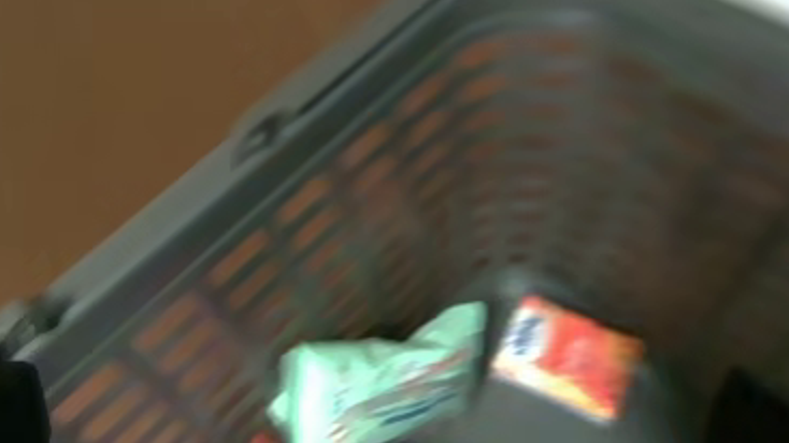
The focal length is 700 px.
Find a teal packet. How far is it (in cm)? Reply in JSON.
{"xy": [364, 390], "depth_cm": 36.1}
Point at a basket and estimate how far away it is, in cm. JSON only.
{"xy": [570, 130], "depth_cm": 35.1}
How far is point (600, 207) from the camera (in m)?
0.377
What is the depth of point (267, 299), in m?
0.307
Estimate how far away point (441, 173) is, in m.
0.364
